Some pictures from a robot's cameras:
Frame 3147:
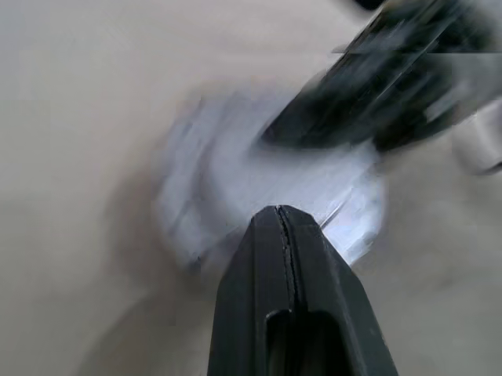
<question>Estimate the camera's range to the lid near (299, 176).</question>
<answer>Approximately 4.4 inches</answer>
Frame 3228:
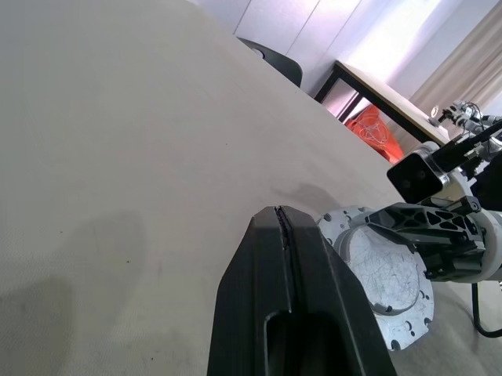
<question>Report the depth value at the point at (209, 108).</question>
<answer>Approximately 12.9 inches</answer>
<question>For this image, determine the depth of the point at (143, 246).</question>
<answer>Approximately 6.5 inches</answer>
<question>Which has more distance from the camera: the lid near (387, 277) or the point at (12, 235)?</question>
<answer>The lid near (387, 277)</answer>
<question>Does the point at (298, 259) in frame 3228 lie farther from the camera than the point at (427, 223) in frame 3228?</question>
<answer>No</answer>
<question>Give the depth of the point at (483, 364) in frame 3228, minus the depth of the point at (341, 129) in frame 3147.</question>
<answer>5.6 inches</answer>
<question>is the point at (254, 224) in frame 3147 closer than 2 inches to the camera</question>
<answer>No</answer>
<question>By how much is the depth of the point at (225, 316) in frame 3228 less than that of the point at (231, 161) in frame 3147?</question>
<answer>2.1 inches</answer>
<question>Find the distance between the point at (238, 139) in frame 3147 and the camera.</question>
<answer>Approximately 4.7 inches</answer>
